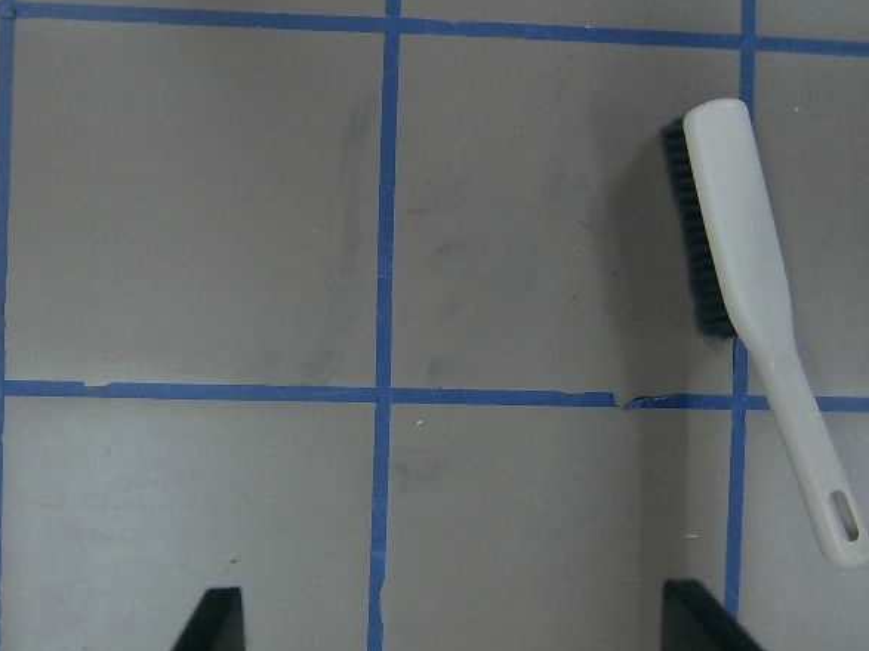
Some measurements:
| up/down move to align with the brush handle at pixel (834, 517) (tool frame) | 2.1 inches down |
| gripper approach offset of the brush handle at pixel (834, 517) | 8.2 inches |
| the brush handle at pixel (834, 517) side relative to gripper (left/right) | right |
